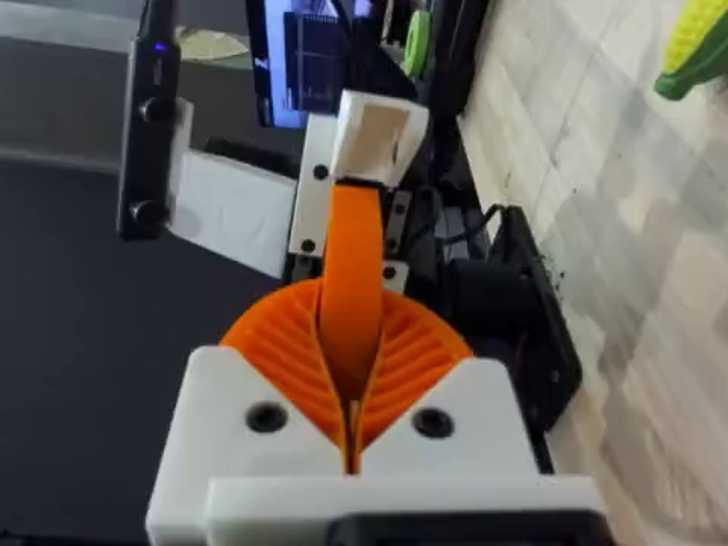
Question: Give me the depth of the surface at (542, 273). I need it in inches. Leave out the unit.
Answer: 17.3

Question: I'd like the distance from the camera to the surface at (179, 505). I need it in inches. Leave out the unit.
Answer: 4.6

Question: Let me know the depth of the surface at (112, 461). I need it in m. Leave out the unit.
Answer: 1.887

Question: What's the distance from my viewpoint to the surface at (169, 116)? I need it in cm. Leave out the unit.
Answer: 33.1

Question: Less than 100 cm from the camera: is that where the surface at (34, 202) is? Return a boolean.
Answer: False

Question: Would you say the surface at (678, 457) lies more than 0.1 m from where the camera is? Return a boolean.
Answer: True

